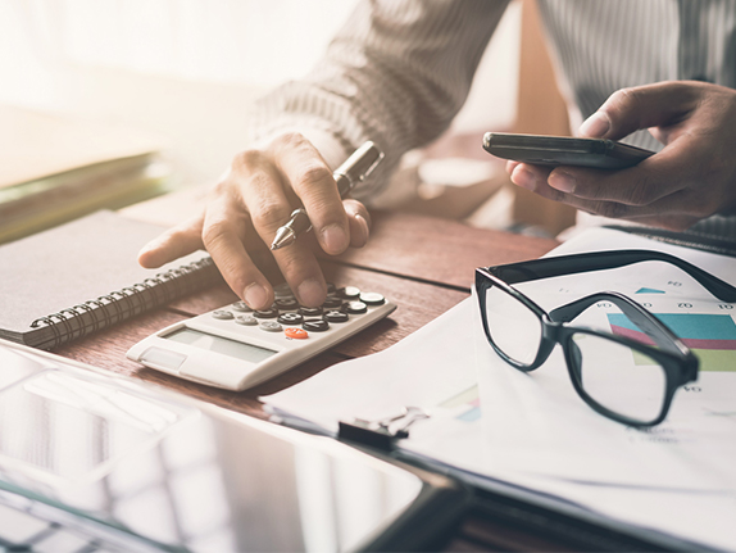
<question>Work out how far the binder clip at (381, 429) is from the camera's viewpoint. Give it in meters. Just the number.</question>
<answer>0.409</answer>
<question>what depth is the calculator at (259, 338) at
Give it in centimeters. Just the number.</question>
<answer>49.0</answer>
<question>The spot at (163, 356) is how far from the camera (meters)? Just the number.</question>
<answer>0.479</answer>
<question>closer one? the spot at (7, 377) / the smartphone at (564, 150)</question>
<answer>spot at (7, 377)</answer>
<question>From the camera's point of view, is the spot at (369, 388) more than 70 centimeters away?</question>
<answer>No</answer>
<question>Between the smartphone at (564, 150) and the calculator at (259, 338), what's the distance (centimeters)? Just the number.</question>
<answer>18.3</answer>
